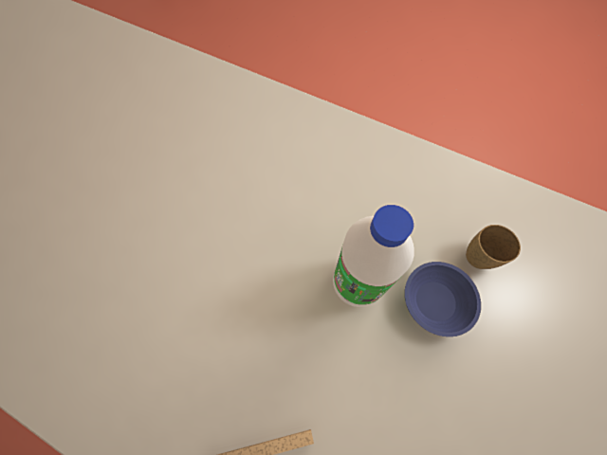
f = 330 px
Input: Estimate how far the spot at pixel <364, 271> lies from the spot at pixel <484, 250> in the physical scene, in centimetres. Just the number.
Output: 22
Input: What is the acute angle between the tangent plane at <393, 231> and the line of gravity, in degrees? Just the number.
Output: 90
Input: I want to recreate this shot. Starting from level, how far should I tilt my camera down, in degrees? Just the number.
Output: 66
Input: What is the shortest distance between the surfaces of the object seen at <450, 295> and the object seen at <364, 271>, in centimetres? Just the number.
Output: 2
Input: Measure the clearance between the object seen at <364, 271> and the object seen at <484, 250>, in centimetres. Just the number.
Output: 10
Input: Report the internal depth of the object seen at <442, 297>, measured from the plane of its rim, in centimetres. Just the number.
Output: 2
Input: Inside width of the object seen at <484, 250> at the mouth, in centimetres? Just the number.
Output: 4
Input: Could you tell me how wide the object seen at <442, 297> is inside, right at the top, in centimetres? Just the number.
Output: 8
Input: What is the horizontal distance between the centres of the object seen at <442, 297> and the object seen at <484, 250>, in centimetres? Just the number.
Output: 9
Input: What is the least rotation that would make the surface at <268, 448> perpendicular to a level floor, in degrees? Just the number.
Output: 90
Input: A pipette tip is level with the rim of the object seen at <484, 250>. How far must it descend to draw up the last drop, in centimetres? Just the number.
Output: 4
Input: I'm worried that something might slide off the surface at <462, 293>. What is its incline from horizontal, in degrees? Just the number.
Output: 47
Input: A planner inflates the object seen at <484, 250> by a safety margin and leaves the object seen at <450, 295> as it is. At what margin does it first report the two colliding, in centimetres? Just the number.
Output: 2
